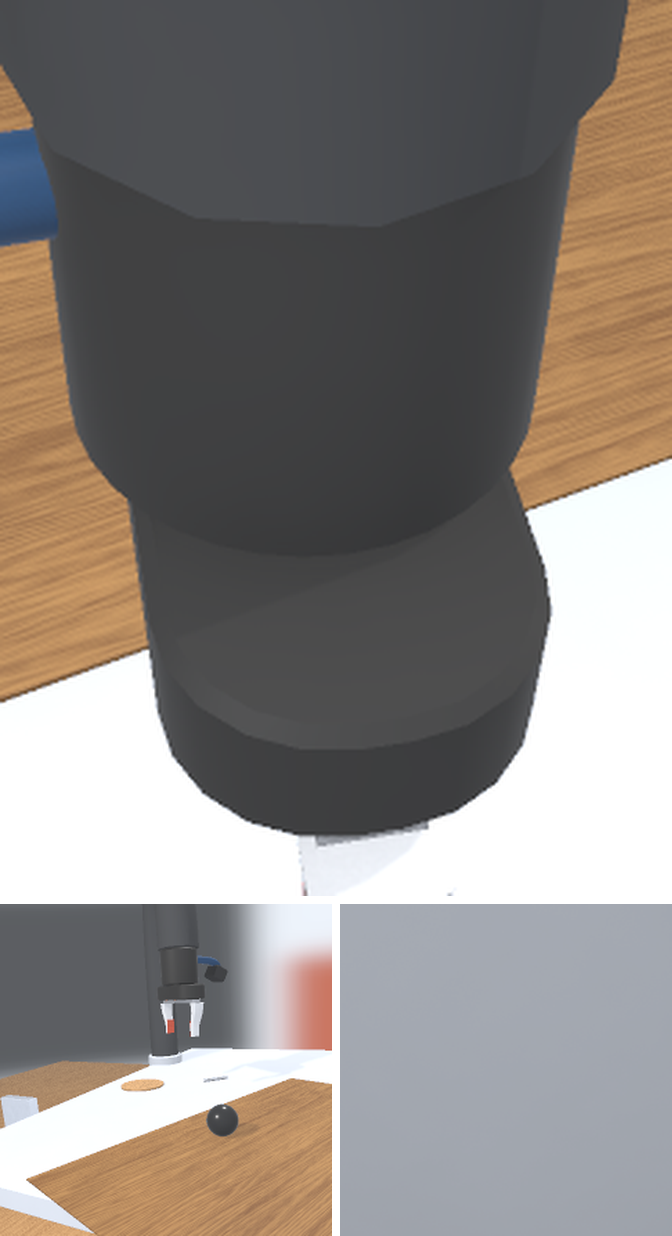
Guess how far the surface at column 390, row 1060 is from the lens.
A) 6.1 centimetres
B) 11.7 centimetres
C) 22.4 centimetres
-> C) 22.4 centimetres
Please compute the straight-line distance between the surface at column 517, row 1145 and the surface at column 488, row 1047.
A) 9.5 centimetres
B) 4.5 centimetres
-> B) 4.5 centimetres
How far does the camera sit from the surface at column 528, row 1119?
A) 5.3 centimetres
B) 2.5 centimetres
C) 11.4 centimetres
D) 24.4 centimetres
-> D) 24.4 centimetres
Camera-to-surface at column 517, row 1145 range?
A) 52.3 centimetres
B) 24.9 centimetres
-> B) 24.9 centimetres
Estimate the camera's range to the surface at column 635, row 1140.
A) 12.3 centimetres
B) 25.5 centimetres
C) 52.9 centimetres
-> B) 25.5 centimetres
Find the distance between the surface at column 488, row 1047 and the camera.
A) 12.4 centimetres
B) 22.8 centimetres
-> B) 22.8 centimetres
